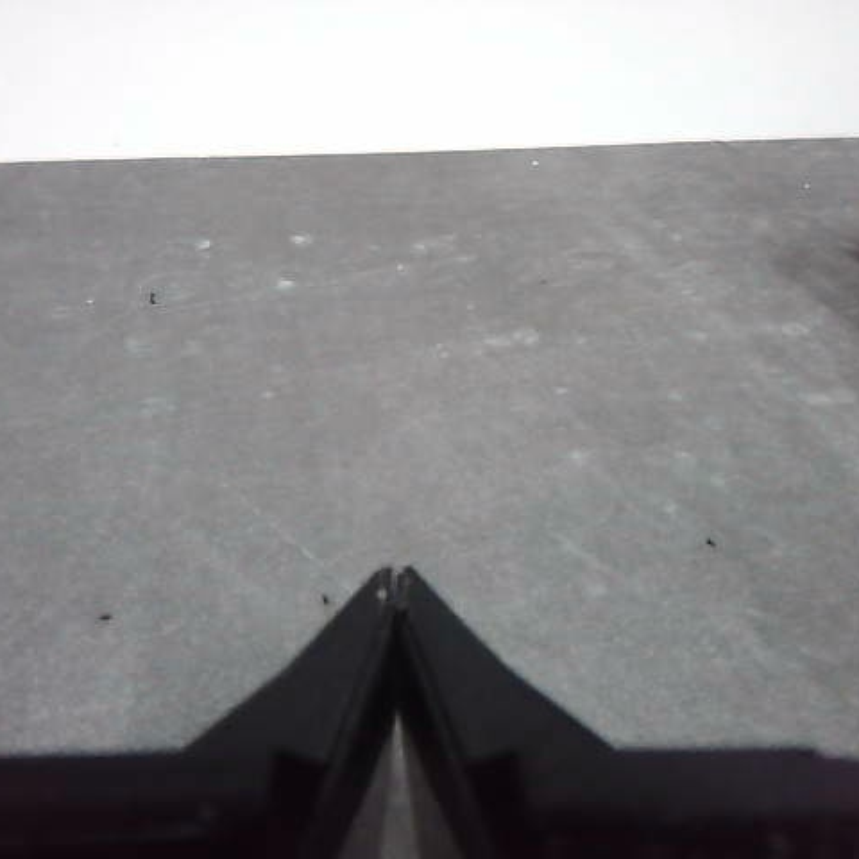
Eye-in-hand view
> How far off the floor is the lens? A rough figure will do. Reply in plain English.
The camera is at 207mm.
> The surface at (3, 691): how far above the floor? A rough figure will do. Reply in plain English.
Its height is 0mm.
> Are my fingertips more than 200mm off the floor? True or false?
false
